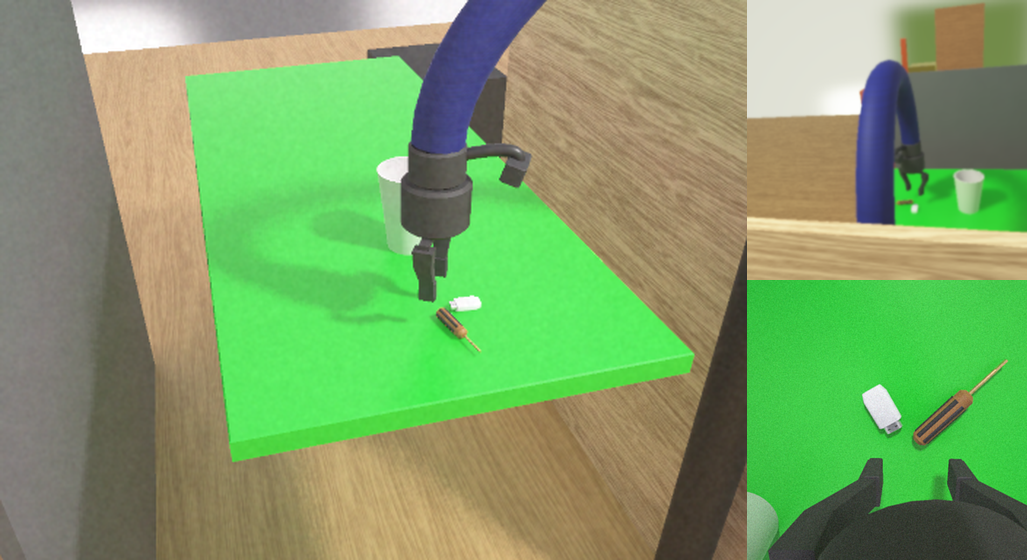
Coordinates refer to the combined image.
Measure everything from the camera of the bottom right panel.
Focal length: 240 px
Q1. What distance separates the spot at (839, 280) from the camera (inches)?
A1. 6.6 inches.

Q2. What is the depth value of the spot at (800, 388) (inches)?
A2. Looks like 7.6 inches.

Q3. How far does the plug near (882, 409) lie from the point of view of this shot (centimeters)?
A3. 18.1 centimeters from the camera.

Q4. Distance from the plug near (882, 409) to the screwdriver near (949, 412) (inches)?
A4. About 1.9 inches, straight-line.

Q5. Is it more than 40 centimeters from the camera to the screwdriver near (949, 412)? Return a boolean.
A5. False

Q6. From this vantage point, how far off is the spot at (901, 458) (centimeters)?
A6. 20.3 centimeters from the camera.

